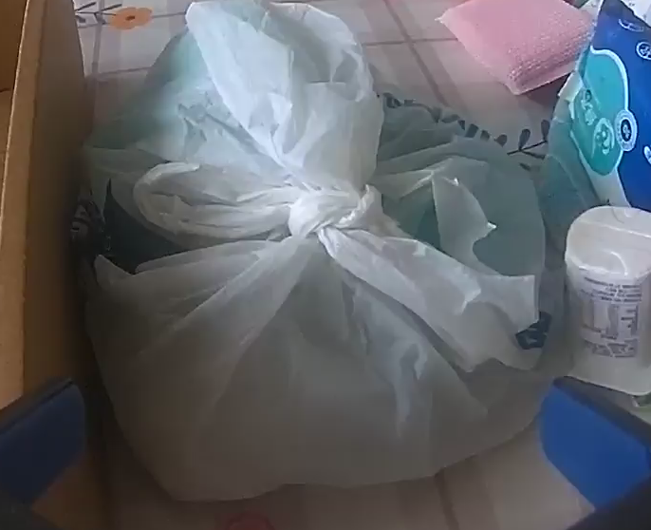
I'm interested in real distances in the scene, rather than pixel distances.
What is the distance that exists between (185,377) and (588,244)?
0.173m

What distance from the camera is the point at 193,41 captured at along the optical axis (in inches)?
12.71

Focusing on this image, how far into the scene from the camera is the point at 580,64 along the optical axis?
397mm

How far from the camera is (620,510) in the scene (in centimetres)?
7.5

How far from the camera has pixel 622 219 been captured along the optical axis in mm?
294

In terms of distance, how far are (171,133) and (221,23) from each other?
68 millimetres

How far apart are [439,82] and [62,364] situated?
0.332 m

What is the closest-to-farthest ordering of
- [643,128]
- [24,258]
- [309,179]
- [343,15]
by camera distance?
[24,258], [309,179], [643,128], [343,15]

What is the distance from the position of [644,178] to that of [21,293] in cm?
29.2

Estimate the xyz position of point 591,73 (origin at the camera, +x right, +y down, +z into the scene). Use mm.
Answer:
(153, -108, 376)

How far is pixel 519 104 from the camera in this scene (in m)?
0.453

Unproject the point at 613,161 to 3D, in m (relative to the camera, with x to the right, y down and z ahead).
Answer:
(0.155, -0.054, 0.357)

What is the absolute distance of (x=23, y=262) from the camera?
0.670ft

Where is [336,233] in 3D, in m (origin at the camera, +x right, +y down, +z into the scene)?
(0.004, -0.011, 0.250)

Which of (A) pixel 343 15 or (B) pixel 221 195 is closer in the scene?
(B) pixel 221 195

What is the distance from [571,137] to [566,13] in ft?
0.348

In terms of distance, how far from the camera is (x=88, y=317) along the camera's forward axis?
27.4 cm

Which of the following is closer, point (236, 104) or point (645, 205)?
point (236, 104)

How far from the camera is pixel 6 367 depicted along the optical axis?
180mm

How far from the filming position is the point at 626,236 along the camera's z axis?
11.30 inches

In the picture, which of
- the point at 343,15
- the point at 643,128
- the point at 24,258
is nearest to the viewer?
the point at 24,258

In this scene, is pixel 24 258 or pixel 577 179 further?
pixel 577 179

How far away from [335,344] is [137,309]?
0.238ft
